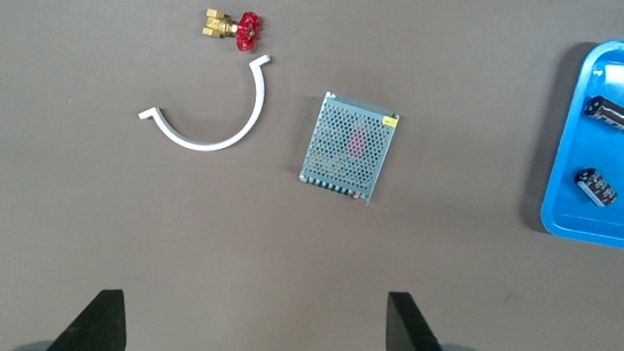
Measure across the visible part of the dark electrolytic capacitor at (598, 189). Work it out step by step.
Physical span ≈ 5.4 cm
Edge pixels: (581, 171), (610, 203)
Apparent span = √((610 - 581)² + (203 - 171)²) = 43 px
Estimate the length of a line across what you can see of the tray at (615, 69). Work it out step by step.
Physical span ≈ 25.9 cm
Edge pixels: (594, 48), (594, 242)
Apparent span = 242 - 48 = 194 px
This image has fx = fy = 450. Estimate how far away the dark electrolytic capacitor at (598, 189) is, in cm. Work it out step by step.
Distance = focal length × physical span / apparent span = 450 × 5.4 / 43 = 56.5 cm
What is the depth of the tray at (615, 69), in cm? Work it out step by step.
Distance = focal length × physical span / apparent span = 450 × 25.9 / 194 = 60.1 cm
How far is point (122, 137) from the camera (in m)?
0.65
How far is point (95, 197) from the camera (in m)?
0.67
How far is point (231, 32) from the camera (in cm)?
59.5
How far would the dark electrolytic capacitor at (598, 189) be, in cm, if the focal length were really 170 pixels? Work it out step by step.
Distance = focal length × physical span / apparent span = 170 × 5.4 / 43 = 21.3 cm
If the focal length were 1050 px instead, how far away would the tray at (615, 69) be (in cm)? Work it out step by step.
Distance = focal length × physical span / apparent span = 1050 × 25.9 / 194 = 140.2 cm
